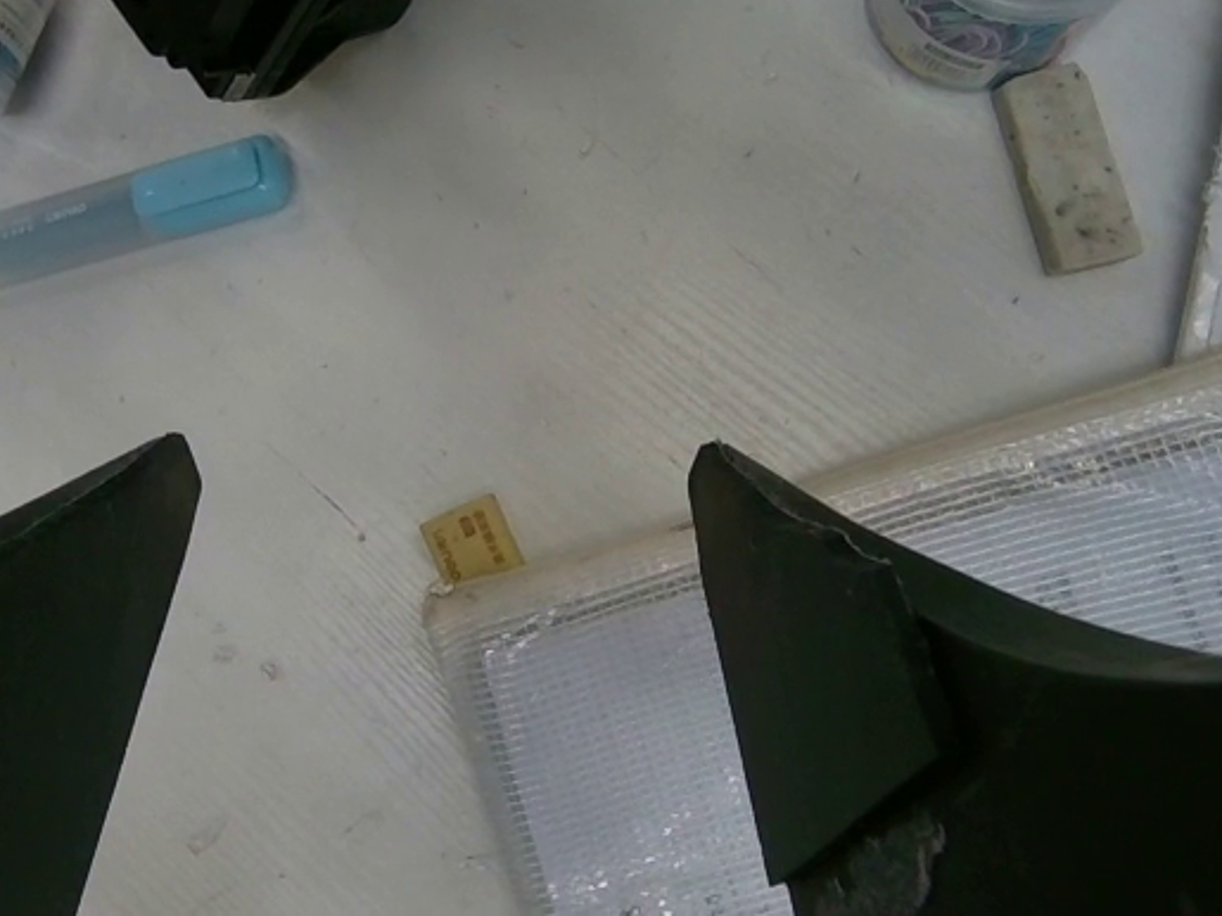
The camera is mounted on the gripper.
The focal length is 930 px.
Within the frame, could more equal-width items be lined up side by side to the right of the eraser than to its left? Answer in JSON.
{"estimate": "no"}

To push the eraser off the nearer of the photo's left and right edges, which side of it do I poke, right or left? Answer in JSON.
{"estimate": "left"}

